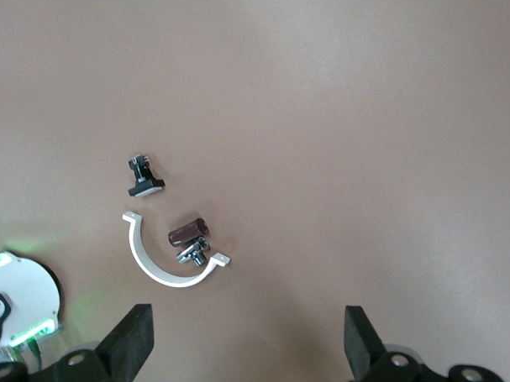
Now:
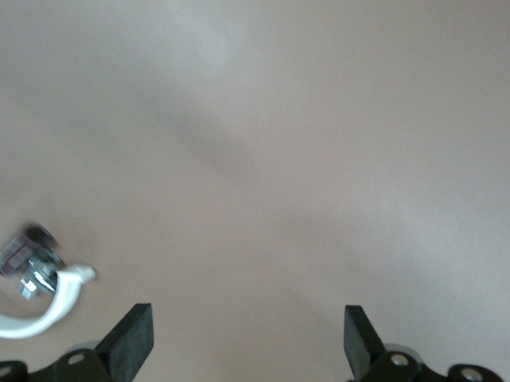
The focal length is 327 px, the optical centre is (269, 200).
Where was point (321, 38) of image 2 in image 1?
[446, 161]
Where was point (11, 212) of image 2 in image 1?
[186, 205]
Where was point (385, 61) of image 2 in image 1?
[486, 191]
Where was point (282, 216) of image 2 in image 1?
[374, 268]
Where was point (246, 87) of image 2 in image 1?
[380, 177]
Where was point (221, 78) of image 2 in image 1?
[364, 165]
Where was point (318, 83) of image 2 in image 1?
[432, 191]
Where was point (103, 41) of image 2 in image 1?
[290, 115]
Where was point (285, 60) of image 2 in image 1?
[414, 168]
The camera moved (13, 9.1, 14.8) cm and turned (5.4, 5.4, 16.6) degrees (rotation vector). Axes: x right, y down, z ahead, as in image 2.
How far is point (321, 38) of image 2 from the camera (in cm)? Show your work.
In image 1: (446, 161)
Lens distortion: small
Without the rotation = (446, 161) rotated by (-5.4, -5.4, -16.6) degrees = (393, 151)
Parallax in y = 151 - 38 = 113 px
Pixels from centre = 151 - 200 = -49 px
Depth = (focal length × move down - pixels from centre × move ahead) / parallax = (327 × 9.1 - (-49) × 14.8) / 113 = (2975.7 - (-725.2)) / 113 = 3700.9 / 113 = 32.8 cm
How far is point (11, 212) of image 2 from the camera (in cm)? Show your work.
In image 1: (186, 205)
Lens distortion: small
Without the rotation = (186, 205) rotated by (-5.4, -5.4, -16.6) degrees = (161, 265)
Parallax in x = 161 - 11 = 150 px
Pixels from centre = 161 - 269 = -108 px
Depth = (focal length × move right - pixels from centre × move ahead) / parallax = (327 × 13 - (-108) × 14.8) / 150 = (4251 - (-1598.4)) / 150 = 5849.4 / 150 = 39.0 cm
